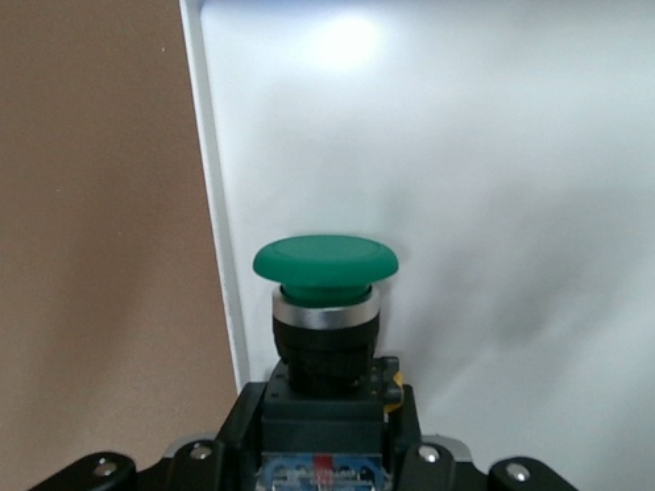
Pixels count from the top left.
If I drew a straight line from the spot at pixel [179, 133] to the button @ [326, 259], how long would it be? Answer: 129 mm
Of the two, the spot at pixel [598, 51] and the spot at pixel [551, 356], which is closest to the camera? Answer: the spot at pixel [598, 51]
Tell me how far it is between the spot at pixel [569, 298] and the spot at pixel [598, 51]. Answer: 75 mm
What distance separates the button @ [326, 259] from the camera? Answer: 140 mm
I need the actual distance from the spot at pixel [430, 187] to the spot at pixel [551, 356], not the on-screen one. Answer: 71 mm
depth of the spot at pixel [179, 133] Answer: 235 mm
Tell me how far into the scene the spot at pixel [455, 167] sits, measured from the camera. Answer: 153 mm
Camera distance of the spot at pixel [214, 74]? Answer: 151 mm
